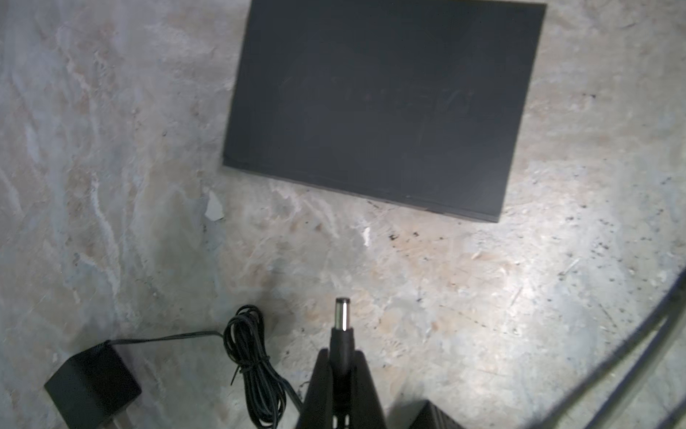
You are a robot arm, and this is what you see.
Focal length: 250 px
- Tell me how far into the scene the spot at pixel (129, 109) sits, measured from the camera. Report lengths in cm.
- 19.1 cm
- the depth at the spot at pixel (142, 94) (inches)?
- 7.5 in
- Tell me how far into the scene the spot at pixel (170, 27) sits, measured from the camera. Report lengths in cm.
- 18.6 cm
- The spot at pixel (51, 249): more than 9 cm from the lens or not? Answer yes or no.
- yes
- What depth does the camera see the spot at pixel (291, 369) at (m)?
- 0.167 m
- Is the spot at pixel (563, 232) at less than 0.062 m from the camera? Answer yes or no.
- no
